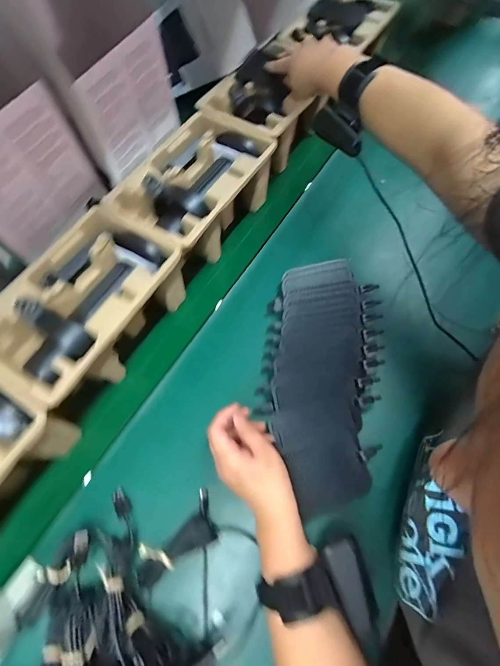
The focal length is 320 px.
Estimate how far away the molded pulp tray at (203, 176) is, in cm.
49.7
